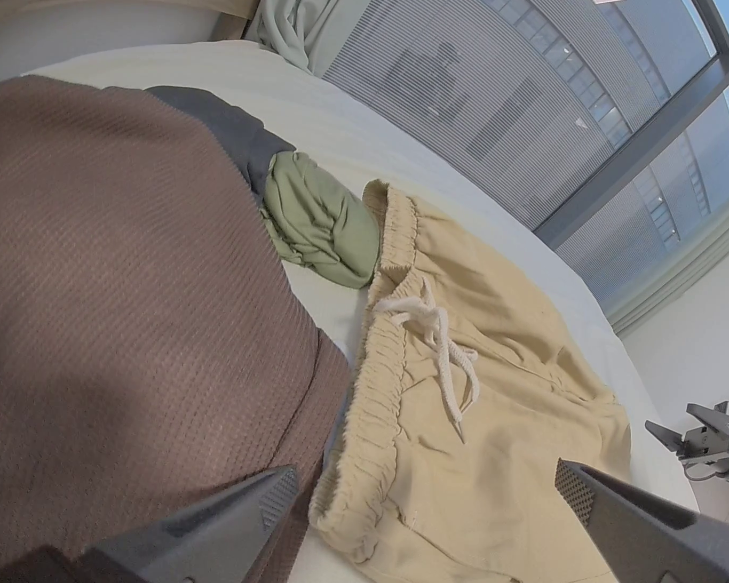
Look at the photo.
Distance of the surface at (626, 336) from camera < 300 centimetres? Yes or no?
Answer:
Yes.
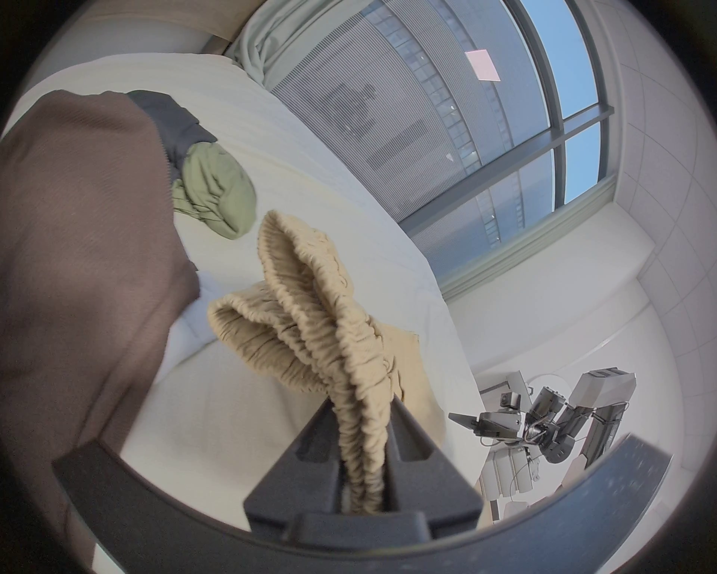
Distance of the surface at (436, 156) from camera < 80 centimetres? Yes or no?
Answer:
No.
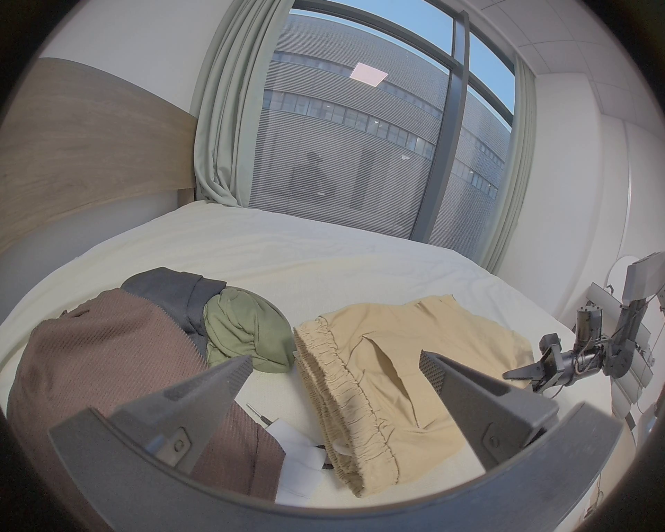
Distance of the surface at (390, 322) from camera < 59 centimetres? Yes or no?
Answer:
Yes.
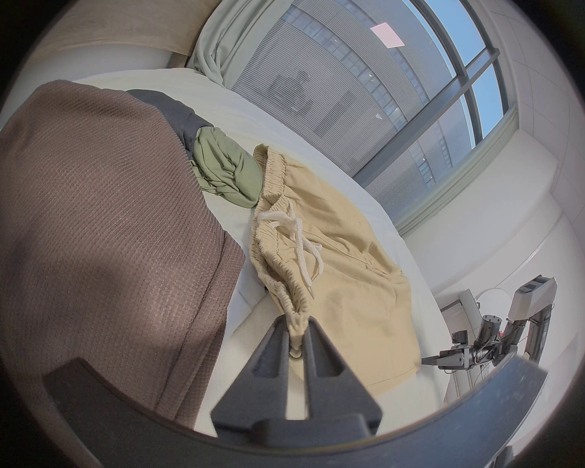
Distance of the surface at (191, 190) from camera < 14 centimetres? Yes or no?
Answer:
Yes.
